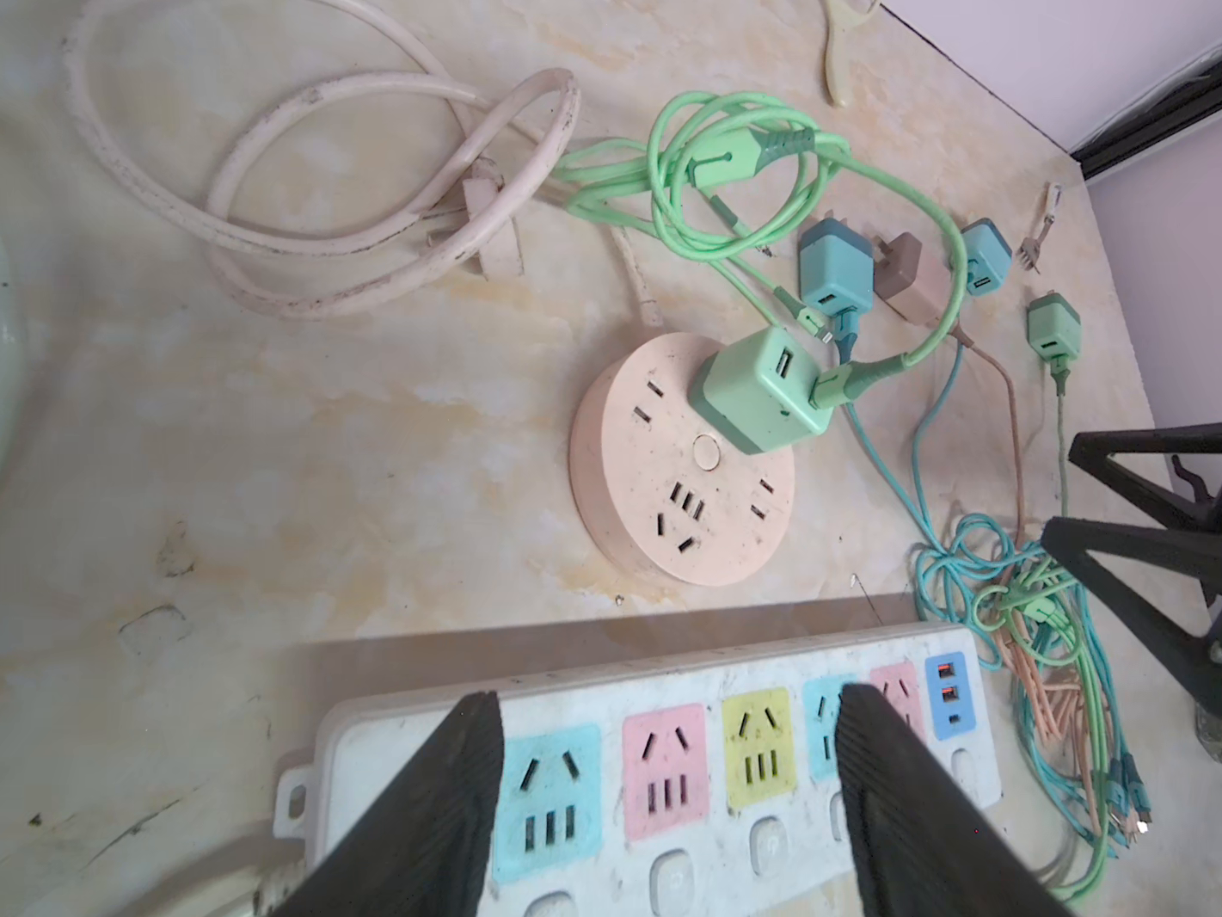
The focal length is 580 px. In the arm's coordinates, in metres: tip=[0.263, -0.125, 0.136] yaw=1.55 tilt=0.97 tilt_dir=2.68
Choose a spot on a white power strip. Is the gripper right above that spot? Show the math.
White power strip: pixel (671, 812)
Spot straight below the gripper: (459, 682)
Error right in the image ≈ 0.067 m
Error up in the image ≈ -0.039 m
Image right, in the arm's axes = (cos(yaw), sin(yaw)) = (cos(1.55), sin(1.55)) = (0.021, 1.000)
Image up, in the arm's axes = (-sin(yaw), cos(yaw)) = (-1.000, 0.021)
Move = error right · image right + error up · image up = 0.067 · (0.021, 1.000) + (-0.039) · (-1.000, 0.021) = (0.040, 0.066) m
Goal = tip + move = (0.263, -0.125) + (0.040, 0.066) = (0.303, -0.059) m
Distance to move = √(0.040² + 0.066²) = 0.077 m
Lined up (within 0.02 m)? 0.077 ≥ 0.02, so no
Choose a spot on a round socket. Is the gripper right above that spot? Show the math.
Round socket: pixel (683, 507)
Spot straight below the gripper: (459, 682)
Error right in the image ≈ 0.072 m
Error up in the image ≈ 0.058 m
Image right, in the arm's axes = (cos(yaw), sin(yaw)) = (cos(1.55), sin(1.55)) = (0.021, 1.000)
Image up, in the arm's axes = (-sin(yaw), cos(yaw)) = (-1.000, 0.021)
Move = error right · image right + error up · image up = 0.072 · (0.021, 1.000) + 0.058 · (-1.000, 0.021) = (-0.056, 0.073) m
Goal = tip + move = (0.263, -0.125) + (-0.056, 0.073) = (0.207, -0.052) m
Distance to move = √((-0.056)² + 0.073²) = 0.092 m
Lined up (within 0.02 m)? 0.092 ≥ 0.02, so no
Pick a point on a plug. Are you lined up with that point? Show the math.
Plug: pixel (752, 385)
Spot straight below the gripper: (459, 682)
Error right in the image ≈ 0.076 m
Error up in the image ≈ 0.094 m
Image right, in the arm's axes = (cos(yaw), sin(yaw)) = (cos(1.55), sin(1.55)) = (0.021, 1.000)
Image up, in the arm's axes = (-sin(yaw), cos(yaw)) = (-1.000, 0.021)
Move = error right · image right + error up · image up = 0.076 · (0.021, 1.000) + 0.094 · (-1.000, 0.021) = (-0.092, 0.078) m
Goal = tip + move = (0.263, -0.125) + (-0.092, 0.078) = (0.171, -0.047) m
Distance to move = √((-0.092)² + 0.078²) = 0.121 m
Lined up (within 0.02 m)? 0.121 ≥ 0.02, so no
